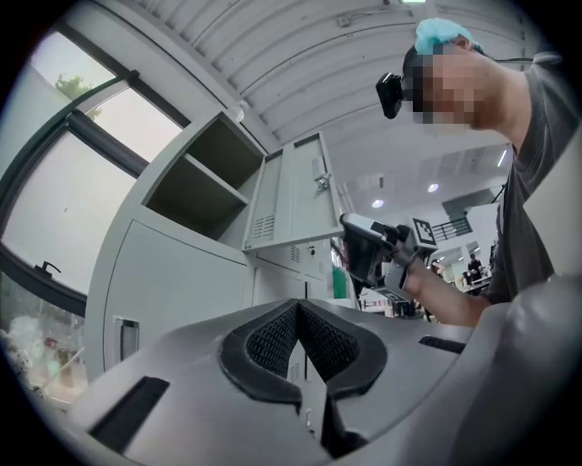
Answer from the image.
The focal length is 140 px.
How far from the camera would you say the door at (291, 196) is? Roughly 0.368 metres
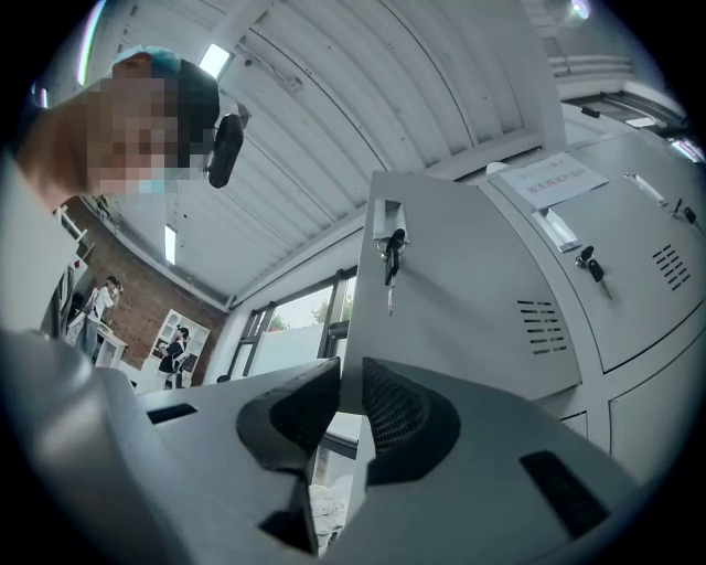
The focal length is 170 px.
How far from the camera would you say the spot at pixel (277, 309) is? Roughly 2.685 metres
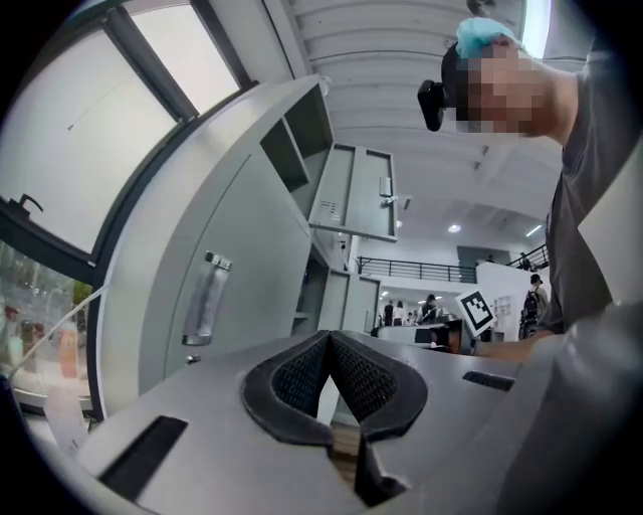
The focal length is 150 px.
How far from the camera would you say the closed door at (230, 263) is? Roughly 0.176 metres
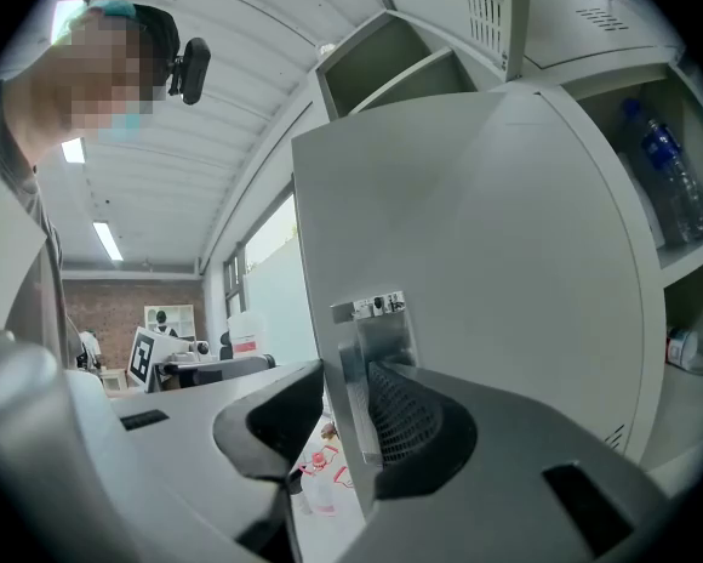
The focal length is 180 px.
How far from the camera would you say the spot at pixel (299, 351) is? Roughly 1.591 metres
